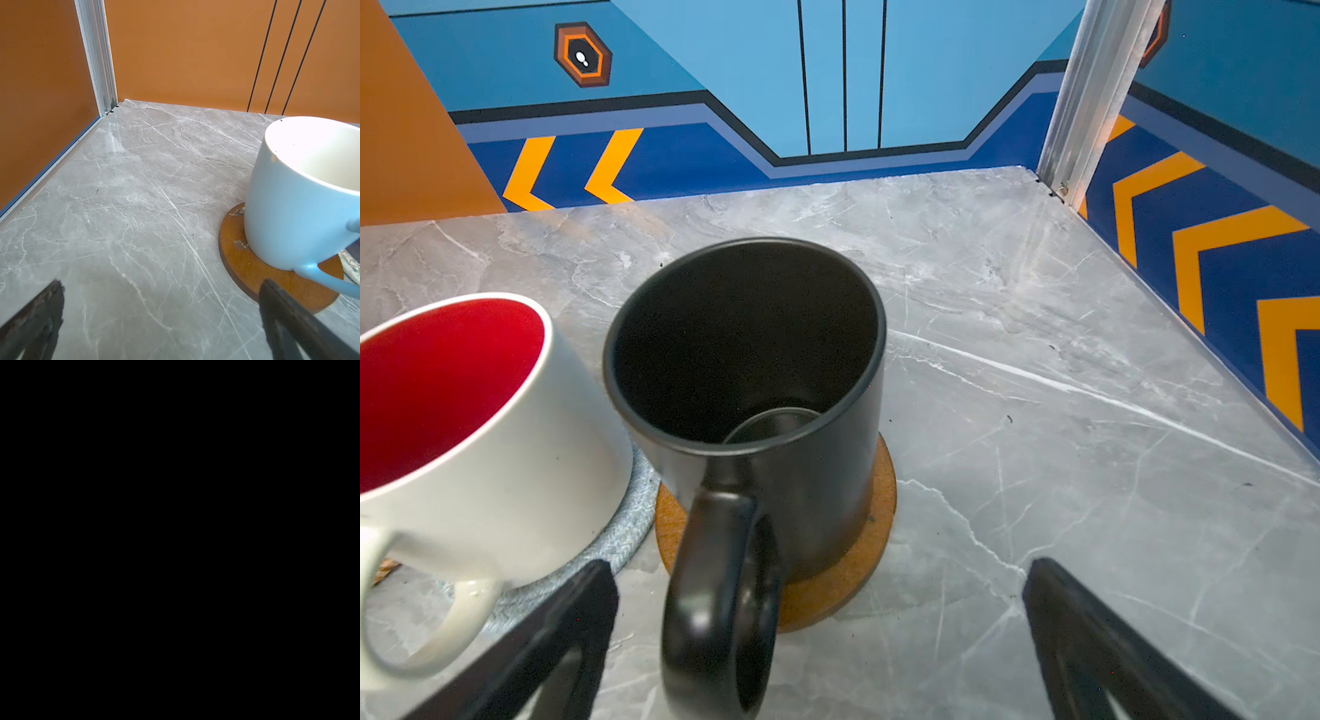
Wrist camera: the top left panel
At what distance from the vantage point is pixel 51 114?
34.2 cm

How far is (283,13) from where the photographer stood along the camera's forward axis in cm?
36.3

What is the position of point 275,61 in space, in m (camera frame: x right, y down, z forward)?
(0.182, -0.216, 0.408)

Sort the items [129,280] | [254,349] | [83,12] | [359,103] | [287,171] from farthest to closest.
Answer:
[359,103] > [83,12] > [129,280] > [254,349] > [287,171]

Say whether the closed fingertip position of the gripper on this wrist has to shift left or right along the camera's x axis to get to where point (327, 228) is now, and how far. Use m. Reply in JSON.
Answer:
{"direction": "right", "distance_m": 0.097}

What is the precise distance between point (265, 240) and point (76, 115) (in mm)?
416

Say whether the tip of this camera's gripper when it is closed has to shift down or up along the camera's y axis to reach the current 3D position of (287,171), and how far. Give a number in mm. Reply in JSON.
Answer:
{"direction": "up", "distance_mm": 54}

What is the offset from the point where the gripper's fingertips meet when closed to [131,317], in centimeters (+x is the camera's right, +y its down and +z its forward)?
(-3.1, 5.7, 7.2)

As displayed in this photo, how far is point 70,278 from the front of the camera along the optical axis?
184 mm

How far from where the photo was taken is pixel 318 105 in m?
0.445

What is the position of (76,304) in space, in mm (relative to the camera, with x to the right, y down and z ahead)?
(-91, 101, 169)

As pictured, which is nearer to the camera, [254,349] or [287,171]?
[287,171]

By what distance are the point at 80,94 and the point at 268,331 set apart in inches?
18.59

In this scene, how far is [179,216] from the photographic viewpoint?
24.2cm

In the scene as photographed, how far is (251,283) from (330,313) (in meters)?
0.066

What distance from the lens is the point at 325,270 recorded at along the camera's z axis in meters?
0.196

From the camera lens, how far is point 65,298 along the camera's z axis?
0.172 metres

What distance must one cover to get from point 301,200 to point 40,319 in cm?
14.2

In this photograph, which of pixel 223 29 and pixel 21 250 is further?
pixel 223 29

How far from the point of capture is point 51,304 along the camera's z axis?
8.1 cm

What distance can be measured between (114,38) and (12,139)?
0.296 metres

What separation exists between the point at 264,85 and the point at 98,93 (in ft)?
1.226

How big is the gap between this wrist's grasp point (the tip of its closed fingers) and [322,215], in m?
0.101

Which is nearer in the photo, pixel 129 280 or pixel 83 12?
pixel 129 280

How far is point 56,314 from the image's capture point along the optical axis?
8.4 cm

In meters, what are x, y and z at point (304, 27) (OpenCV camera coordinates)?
(0.215, -0.249, 0.370)

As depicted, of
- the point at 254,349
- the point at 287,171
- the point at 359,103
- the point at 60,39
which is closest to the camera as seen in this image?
the point at 287,171
